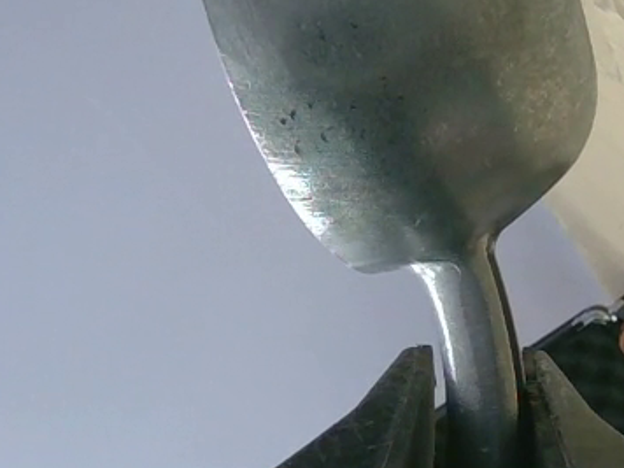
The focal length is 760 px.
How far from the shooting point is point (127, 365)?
0.70 metres

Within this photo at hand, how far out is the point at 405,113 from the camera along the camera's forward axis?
90 millimetres

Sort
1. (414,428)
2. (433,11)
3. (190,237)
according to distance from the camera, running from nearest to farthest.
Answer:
(433,11)
(414,428)
(190,237)

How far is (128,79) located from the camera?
2.007 ft

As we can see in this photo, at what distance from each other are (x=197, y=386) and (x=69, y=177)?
0.712 ft

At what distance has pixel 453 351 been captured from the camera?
109 mm

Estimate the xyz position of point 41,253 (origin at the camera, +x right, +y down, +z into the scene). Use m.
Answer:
(-0.205, 0.016, 0.653)

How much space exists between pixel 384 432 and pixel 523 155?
1.61 inches

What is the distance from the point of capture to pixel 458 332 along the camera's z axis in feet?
0.35

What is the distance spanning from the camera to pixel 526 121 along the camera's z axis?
3.71 inches

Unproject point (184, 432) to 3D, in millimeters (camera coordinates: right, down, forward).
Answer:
(-114, 185, 741)

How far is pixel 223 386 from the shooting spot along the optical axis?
0.73m

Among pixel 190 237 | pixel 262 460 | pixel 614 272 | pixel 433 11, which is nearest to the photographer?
pixel 433 11

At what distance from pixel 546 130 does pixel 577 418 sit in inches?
1.59

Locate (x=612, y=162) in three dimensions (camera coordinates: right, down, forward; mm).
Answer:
(170, -42, 412)

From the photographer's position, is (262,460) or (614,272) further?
(262,460)

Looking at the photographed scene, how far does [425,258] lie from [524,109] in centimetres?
2.4

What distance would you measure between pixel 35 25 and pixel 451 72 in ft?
1.81

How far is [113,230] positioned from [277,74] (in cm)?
58.5

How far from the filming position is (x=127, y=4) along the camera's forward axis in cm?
59.1

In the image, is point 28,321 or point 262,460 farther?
point 262,460

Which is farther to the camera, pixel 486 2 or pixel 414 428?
pixel 414 428

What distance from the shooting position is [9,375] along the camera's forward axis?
68.7 cm
